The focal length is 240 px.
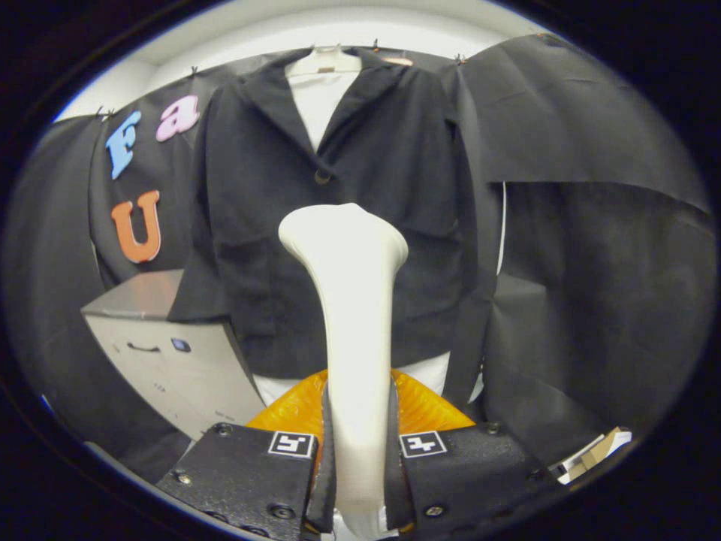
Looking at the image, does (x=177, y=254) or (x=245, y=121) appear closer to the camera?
(x=245, y=121)

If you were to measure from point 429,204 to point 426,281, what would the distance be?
0.120 metres

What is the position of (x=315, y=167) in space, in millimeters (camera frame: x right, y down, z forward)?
(-57, -151, 279)

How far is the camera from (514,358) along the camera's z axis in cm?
76.3

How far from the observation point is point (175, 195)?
2.048 feet

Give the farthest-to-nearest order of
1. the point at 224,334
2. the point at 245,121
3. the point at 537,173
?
the point at 537,173 > the point at 224,334 > the point at 245,121

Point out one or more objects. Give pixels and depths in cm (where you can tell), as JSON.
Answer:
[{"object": "grey cabinet", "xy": [176, 353], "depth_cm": 33.5}, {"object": "garment steamer", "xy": [349, 330]}, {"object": "white shirt", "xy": [319, 101], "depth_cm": 27.3}, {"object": "black jacket", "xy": [277, 180], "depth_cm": 27.7}, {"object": "white hanger", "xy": [325, 61]}]

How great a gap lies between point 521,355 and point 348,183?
0.930 meters

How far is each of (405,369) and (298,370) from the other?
16.0 cm

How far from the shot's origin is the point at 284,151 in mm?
270

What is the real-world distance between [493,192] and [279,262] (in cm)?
80.0

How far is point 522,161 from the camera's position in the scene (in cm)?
52.9

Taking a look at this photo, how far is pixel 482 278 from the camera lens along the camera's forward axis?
2.762ft

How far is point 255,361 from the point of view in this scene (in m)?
0.311

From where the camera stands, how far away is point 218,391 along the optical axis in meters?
0.377

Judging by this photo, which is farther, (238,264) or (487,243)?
(487,243)

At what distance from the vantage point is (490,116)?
22.74 inches

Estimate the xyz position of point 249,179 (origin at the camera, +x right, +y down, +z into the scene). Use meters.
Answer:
(-0.145, -0.137, 0.273)
